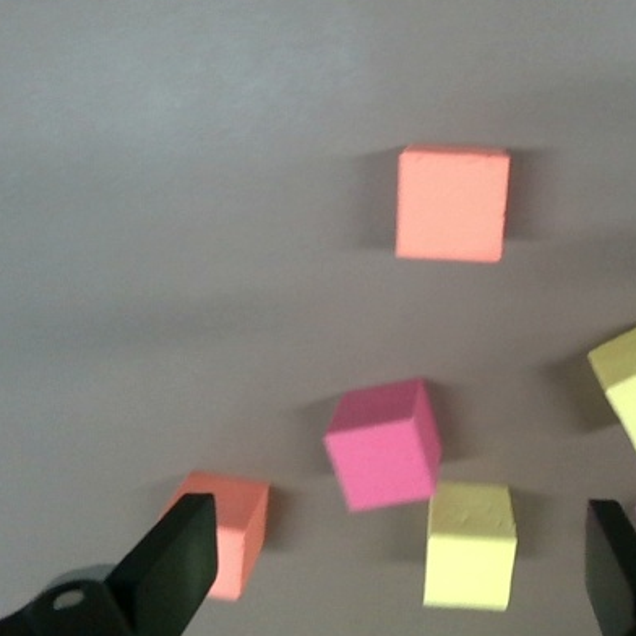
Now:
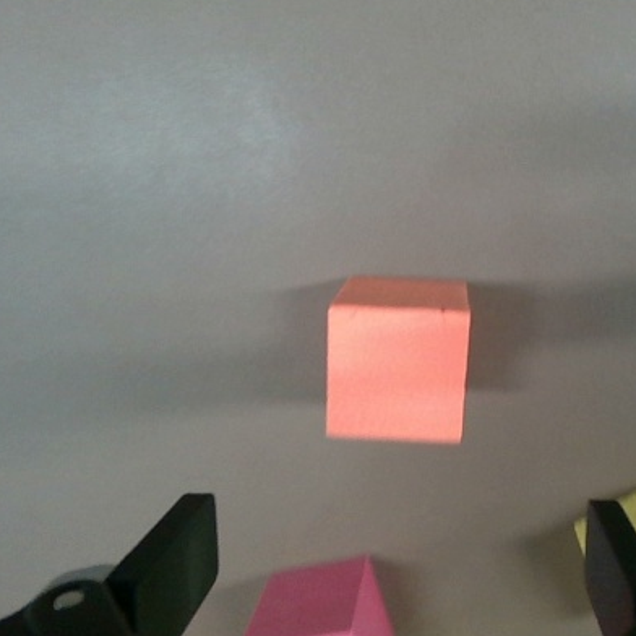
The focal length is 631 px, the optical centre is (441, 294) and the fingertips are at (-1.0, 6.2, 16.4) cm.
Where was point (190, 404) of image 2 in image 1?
[284, 249]
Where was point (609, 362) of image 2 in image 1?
[618, 217]
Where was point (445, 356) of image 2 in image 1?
[489, 191]
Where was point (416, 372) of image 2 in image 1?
[466, 204]
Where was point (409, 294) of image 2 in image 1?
[461, 149]
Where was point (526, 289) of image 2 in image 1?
[551, 154]
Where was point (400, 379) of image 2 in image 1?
[455, 210]
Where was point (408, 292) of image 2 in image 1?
[460, 149]
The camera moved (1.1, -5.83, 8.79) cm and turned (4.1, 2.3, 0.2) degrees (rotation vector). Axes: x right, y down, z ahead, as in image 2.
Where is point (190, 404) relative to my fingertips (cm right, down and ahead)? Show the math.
Same point in image 1: (284, 249)
Lens distortion: small
Corrected for the turn = (284, 249) rotated by (-4.1, -2.3, -0.2) degrees = (257, 295)
Disparity in y = 295 - 404 = -109 px
Pixels from centre = 295 - 294 = 1 px
Depth = (focal length * move down - pixels from centre * move ahead) / disparity = (631 * (-5.83) - 1 * 8.79) / (-109) = (-3678.73 - 8.79) / (-109) = -3687.52 / (-109) = 33.8 cm
Right of the camera = (x - centre x) * depth / focal length = (190 - 441) * 33.8 / 631 = -13.4 cm
Down from the camera = (y - centre y) * depth / focal length = (404 - 294) * 33.8 / 631 = 5.9 cm
From the fingertips = (right, down, depth) - fingertips = (-13.4, 5.9, 33.8) - (-1.0, 6.2, 16.4) = (-12.4, -0.3, 17.4) cm
Is that point where the fingertips would close? no
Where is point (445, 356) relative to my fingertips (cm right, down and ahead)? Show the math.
Same point in image 1: (489, 191)
Lens distortion: small
Corrected for the turn = (489, 191) rotated by (-4.1, -2.3, -0.2) degrees = (463, 237)
Disparity in y = 237 - 356 = -119 px
Pixels from centre = 237 - 294 = -57 px
Depth = (focal length * move down - pixels from centre * move ahead) / disparity = (631 * (-5.83) - (-57) * 8.79) / (-119) = (-3678.73 - (-501.03)) / (-119) = -3177.7 / (-119) = 26.7 cm
Right of the camera = (x - centre x) * depth / focal length = (445 - 441) * 26.7 / 631 = 0.2 cm
Down from the camera = (y - centre y) * depth / focal length = (356 - 294) * 26.7 / 631 = 2.6 cm
From the fingertips = (right, down, depth) - fingertips = (0.2, 2.6, 26.7) - (-1.0, 6.2, 16.4) = (1.2, -3.6, 10.3) cm
Is that point where the fingertips would close? no
